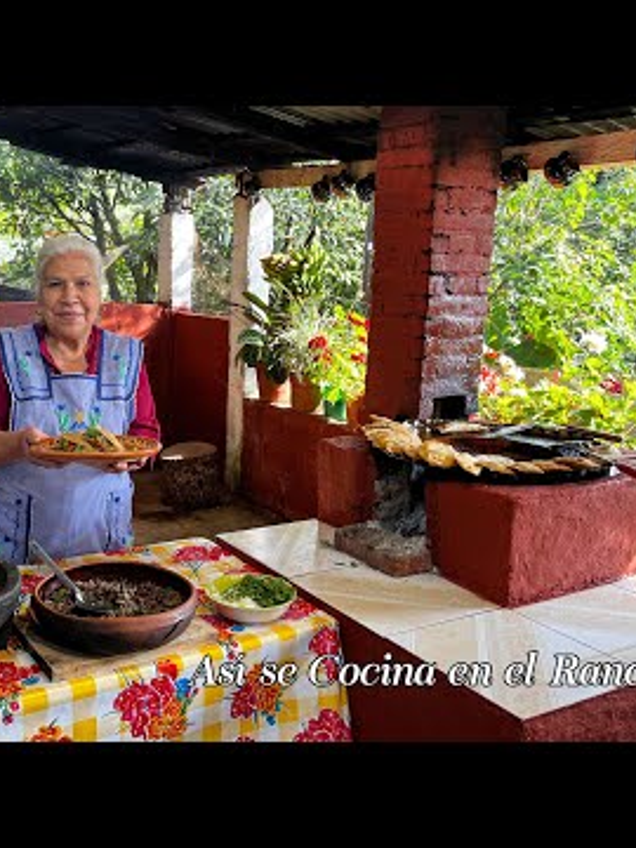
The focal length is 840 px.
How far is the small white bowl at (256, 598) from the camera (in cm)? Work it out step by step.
Opposite edges: (205, 595), (297, 595)
Actual size ≈ 21.4 cm
Apparent size = 297 − 205 = 92 px
Distance = focal length × actual size ÷ apparent size = 840 × 21.4 ÷ 92 = 195.4 cm
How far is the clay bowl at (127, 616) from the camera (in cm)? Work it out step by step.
Opposite edges: (30, 607), (197, 607)
Actual size ≈ 34.5 cm
Apparent size = 197 − 30 = 167 px
Distance = focal length × actual size ÷ apparent size = 840 × 34.5 ÷ 167 = 173.5 cm
